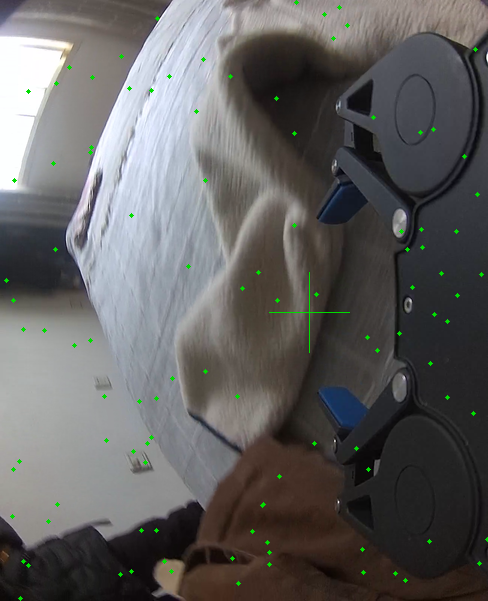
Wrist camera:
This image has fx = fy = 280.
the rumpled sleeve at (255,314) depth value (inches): 8.0
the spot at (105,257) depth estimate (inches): 23.1
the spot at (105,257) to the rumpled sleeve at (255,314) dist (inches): 21.0
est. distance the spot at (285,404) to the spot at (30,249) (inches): 81.5
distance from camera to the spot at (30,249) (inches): 57.1
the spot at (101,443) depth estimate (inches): 36.2
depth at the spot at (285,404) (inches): 8.0
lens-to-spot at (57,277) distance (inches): 65.6
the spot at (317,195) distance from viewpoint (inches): 6.8
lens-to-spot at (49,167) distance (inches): 58.5
